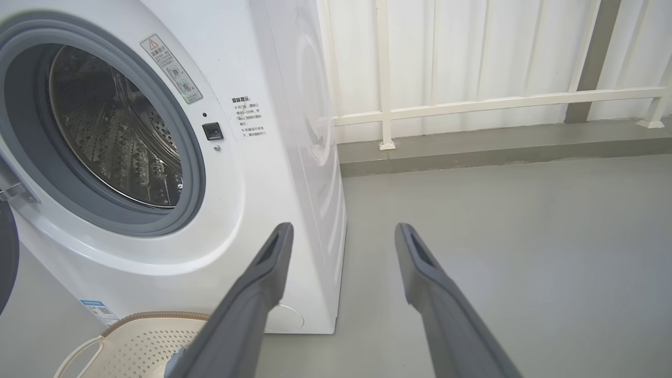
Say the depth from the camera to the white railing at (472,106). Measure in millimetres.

1024 mm

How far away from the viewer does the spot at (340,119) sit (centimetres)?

109.1 cm

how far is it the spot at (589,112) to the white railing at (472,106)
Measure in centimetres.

52.1 cm

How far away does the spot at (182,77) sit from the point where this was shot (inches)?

12.0 in

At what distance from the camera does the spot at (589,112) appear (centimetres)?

103.3 cm

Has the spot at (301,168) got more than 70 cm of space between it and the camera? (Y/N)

N

